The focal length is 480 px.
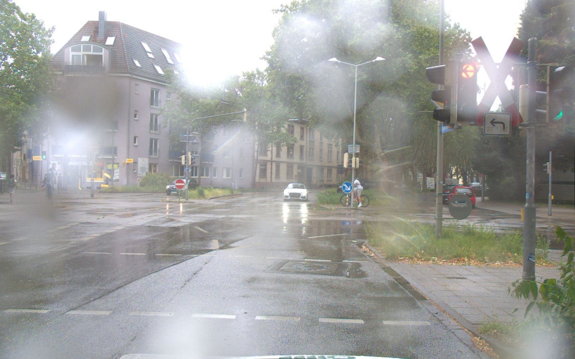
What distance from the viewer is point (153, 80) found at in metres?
55.3

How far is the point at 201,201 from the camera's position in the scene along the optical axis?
30.1 meters

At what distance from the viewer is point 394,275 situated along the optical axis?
7.82 meters

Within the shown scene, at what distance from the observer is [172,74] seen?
5927cm

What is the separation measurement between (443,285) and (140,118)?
169ft

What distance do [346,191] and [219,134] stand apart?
4111cm

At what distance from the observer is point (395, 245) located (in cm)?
947

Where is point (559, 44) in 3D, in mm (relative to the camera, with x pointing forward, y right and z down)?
(6756, 3733, -1767)

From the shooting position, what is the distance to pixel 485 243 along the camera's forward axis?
10.3 metres

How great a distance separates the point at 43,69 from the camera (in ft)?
122

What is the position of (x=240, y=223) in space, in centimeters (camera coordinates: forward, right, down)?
(1549, -166, 143)

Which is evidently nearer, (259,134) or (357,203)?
(357,203)

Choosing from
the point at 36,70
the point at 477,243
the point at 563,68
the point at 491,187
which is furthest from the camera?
the point at 491,187

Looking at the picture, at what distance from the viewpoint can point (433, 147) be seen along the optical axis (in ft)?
24.1

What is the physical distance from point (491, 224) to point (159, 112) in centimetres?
5032

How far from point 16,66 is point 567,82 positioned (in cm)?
3908

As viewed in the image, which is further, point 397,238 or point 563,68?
point 397,238

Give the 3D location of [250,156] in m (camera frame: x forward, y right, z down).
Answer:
(72.35, -6.31, -2.82)

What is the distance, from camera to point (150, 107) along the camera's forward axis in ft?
182

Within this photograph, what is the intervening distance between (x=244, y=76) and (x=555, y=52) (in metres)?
60.6

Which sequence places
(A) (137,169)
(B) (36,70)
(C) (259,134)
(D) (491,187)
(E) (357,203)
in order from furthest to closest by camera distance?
(C) (259,134)
(A) (137,169)
(D) (491,187)
(B) (36,70)
(E) (357,203)

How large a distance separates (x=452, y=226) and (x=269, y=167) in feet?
215

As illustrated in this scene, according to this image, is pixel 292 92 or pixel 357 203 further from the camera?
pixel 292 92
